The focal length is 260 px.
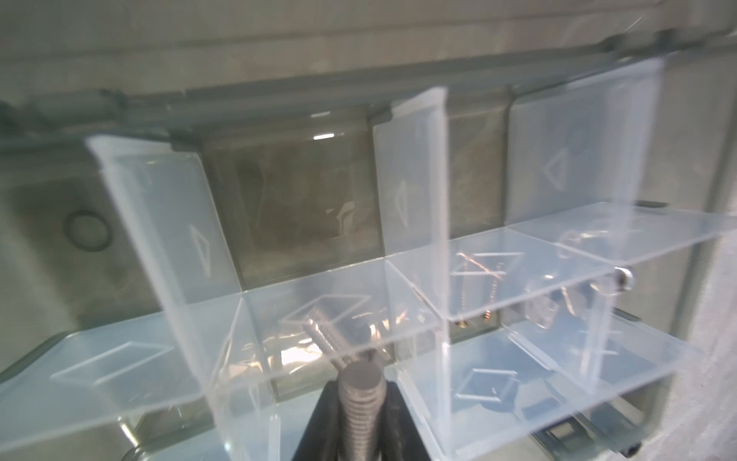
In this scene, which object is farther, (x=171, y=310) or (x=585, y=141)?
(x=585, y=141)

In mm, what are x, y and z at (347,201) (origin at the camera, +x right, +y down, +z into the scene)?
(-4, -19, 123)

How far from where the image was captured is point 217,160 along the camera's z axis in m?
0.105

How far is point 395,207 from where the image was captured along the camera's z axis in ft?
0.348

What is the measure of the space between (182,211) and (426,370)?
102 millimetres

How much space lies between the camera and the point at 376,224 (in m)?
0.129

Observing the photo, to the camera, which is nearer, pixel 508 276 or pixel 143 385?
pixel 143 385

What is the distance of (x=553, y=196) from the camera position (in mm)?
115

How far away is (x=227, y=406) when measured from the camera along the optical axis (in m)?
0.077

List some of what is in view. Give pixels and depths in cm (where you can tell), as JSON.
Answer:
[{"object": "clear divider wall", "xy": [318, 355]}, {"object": "held silver threaded bolt", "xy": [361, 395], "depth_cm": 7.6}]

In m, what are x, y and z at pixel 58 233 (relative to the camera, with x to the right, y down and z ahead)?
(-0.115, -0.005, 0.099)

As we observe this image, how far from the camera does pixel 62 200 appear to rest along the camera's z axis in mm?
97

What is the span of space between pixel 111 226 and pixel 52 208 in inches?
0.74

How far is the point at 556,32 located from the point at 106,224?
217mm

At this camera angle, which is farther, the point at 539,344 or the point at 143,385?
the point at 539,344

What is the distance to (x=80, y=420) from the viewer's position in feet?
0.219

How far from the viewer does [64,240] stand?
0.100 m
